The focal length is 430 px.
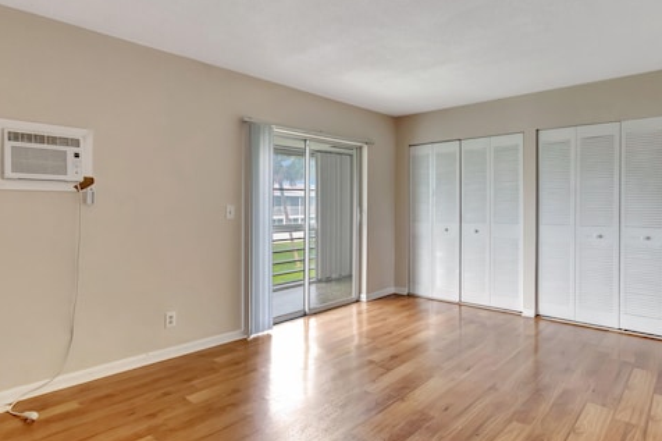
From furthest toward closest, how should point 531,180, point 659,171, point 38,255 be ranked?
point 531,180, point 659,171, point 38,255

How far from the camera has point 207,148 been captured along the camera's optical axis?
3.76m

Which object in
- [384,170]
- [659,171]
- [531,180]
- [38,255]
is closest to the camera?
[38,255]

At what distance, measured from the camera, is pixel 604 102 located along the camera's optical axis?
405 centimetres

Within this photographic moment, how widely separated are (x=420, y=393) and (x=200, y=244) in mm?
2155

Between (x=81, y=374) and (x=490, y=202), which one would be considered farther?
(x=490, y=202)

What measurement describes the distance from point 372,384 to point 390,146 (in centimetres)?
357

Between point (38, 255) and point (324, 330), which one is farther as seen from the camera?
point (324, 330)

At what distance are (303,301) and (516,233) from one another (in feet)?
8.27

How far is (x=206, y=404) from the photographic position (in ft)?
9.02

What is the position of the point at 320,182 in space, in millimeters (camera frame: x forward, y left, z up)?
(5035, 113, 446)

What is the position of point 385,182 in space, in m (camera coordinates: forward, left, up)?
(5.73, -0.75, 0.51)

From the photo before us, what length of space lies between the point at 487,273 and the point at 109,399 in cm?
397

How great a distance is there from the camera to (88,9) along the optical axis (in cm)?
274

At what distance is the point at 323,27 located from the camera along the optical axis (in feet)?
9.50

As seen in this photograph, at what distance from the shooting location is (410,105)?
5.13 metres

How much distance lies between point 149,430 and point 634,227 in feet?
14.0

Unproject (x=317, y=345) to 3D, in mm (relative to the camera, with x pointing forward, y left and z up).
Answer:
(3818, 109, -1102)

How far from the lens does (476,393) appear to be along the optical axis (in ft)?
9.23

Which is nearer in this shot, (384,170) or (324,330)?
(324,330)

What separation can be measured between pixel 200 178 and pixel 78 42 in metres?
1.29

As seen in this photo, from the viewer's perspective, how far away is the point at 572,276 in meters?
4.33

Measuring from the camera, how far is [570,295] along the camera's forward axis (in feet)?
14.3
